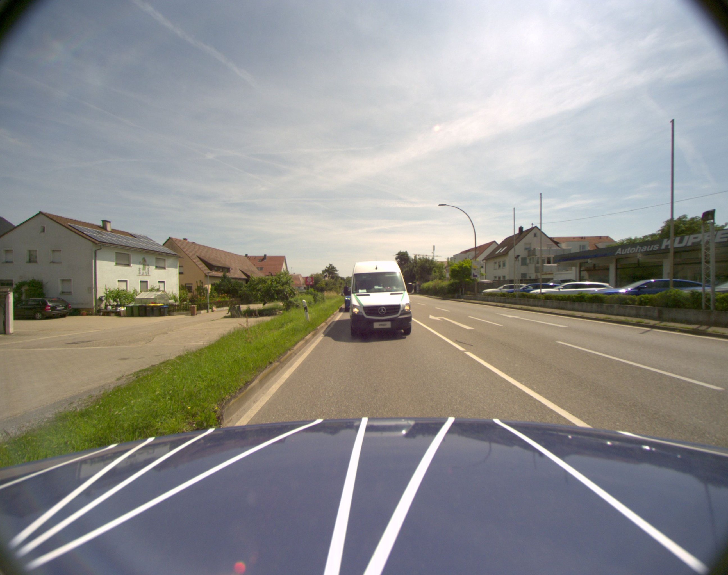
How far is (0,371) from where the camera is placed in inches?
296

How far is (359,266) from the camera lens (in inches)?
377

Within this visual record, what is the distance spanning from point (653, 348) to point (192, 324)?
22.2 metres

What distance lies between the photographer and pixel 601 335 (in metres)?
7.85

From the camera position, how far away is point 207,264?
41.6 metres

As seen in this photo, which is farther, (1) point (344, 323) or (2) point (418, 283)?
(2) point (418, 283)

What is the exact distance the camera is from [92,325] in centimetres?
1821

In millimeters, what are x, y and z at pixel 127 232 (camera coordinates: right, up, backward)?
(-28953, 7013, -31051)

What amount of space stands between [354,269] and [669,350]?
853cm

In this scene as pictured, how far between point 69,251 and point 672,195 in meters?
40.3

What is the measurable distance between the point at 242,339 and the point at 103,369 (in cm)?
387

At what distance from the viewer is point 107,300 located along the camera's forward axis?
23.4 metres

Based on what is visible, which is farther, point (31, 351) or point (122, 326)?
point (122, 326)

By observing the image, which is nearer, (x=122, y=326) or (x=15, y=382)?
(x=15, y=382)

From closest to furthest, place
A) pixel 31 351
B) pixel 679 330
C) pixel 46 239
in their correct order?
pixel 679 330, pixel 31 351, pixel 46 239

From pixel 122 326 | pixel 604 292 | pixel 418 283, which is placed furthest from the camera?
pixel 418 283

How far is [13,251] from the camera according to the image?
76.3 ft

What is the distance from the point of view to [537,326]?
9.82 m

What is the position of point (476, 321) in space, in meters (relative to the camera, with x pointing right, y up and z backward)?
(4.99, -1.40, -11.47)

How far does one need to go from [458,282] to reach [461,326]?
21.5m

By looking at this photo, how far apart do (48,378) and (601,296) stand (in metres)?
21.8

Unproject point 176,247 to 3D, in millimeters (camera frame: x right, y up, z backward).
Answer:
(-29082, 6608, -39371)

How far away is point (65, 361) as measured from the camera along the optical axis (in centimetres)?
852
